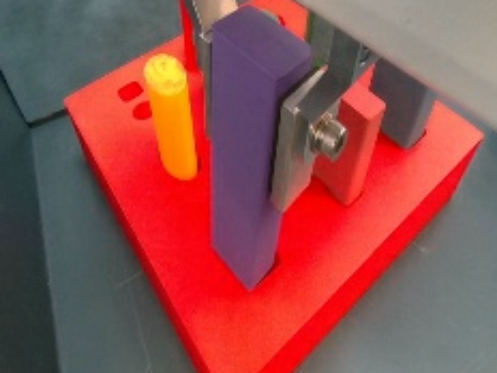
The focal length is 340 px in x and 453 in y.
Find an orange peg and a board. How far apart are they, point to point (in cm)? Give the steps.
Orange peg: at (170, 118), depth ≈ 19.7 cm
Board: at (330, 301), depth ≈ 18.7 cm
Offset across the image ≈ 12.1 cm
Depth offset = 19.7 - 18.7 = 1.0 cm
Distance = √(offset across the image² + depth offset²) = √(12.1² + 1.0²) = 12.1 cm
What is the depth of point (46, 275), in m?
0.25
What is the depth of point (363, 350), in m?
0.22
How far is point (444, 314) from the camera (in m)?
0.23
